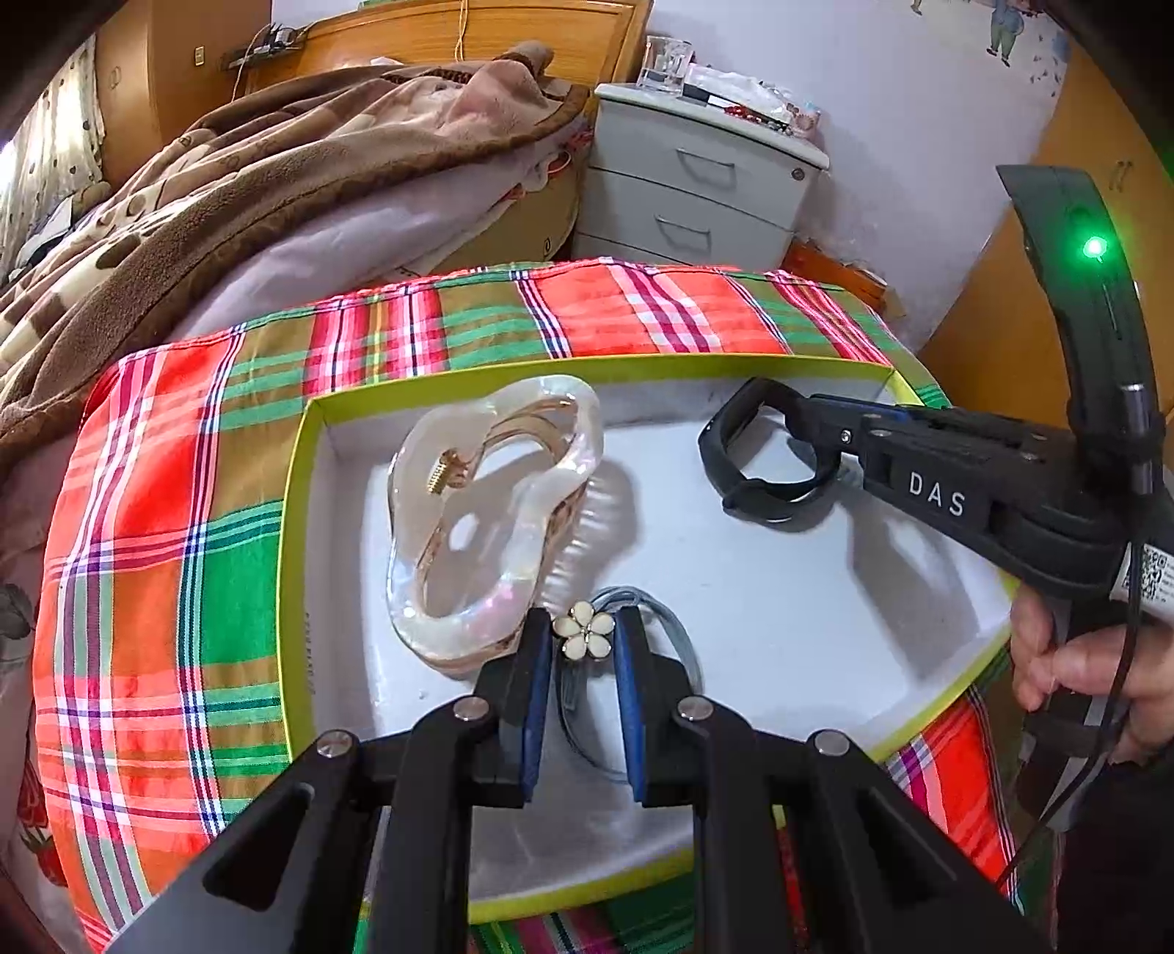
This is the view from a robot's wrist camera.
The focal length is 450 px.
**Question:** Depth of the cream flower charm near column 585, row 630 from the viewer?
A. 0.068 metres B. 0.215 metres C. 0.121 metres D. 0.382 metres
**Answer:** C. 0.121 metres

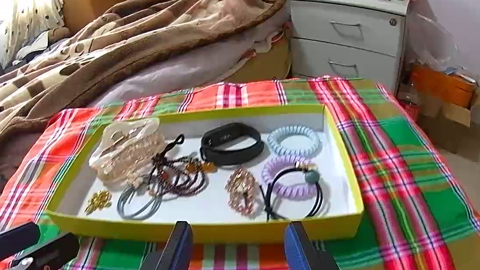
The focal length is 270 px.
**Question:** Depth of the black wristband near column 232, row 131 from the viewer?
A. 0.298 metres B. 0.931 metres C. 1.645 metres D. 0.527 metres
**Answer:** A. 0.298 metres

